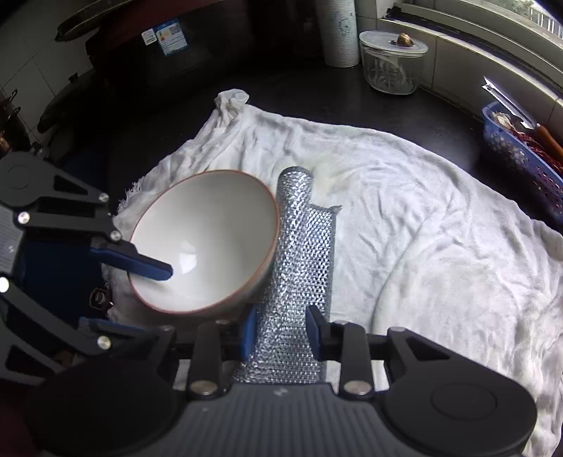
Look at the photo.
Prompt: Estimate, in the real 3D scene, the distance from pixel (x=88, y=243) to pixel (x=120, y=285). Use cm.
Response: 12.3

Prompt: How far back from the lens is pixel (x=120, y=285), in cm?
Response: 22.5

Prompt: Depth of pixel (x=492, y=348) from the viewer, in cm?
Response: 13.3

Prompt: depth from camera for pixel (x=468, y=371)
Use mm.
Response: 52

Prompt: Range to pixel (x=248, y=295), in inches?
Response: 5.2

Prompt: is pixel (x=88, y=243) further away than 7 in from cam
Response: no

